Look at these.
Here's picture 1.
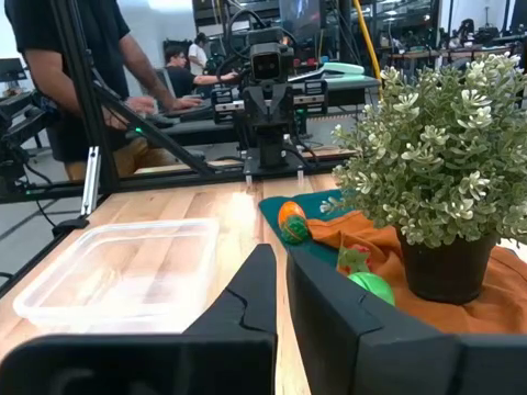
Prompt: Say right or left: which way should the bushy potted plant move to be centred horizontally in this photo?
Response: left

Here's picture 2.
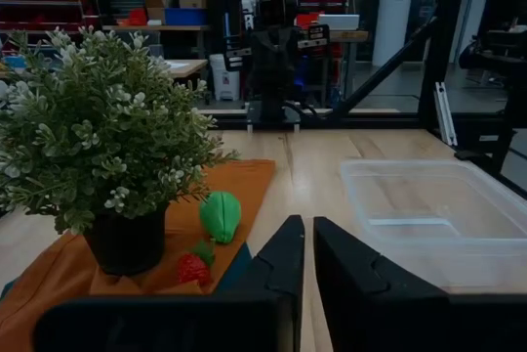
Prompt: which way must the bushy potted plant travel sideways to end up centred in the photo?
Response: right

